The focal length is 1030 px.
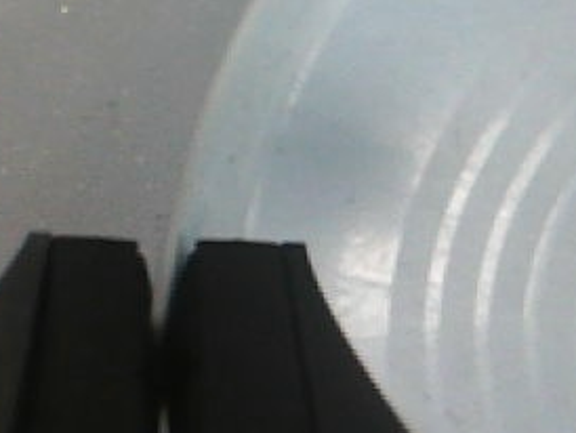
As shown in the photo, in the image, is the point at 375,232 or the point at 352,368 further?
the point at 375,232

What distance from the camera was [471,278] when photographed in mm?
141

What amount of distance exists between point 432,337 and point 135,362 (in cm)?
5.8

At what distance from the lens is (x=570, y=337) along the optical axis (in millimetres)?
146

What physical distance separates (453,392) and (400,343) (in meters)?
0.010

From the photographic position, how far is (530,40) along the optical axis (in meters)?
0.133

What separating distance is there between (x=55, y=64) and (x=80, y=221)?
0.021 meters

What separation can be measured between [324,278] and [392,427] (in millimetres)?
50

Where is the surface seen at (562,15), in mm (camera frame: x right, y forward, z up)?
(34, 133, 25)

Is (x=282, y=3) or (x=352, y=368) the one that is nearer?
(x=352, y=368)

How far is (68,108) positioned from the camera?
5.03 inches

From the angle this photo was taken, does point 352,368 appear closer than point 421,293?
Yes

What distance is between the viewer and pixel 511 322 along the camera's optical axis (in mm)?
144

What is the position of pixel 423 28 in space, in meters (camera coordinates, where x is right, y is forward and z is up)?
(0.017, 0.131, 0.024)

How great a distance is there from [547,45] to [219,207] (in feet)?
0.152

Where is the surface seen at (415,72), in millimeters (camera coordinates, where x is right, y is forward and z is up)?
(16, 132, 18)

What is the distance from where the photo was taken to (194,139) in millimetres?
132

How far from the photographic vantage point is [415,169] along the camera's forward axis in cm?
13.6

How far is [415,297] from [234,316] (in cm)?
4.4

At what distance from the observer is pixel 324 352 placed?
0.098 meters

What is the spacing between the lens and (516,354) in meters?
0.145
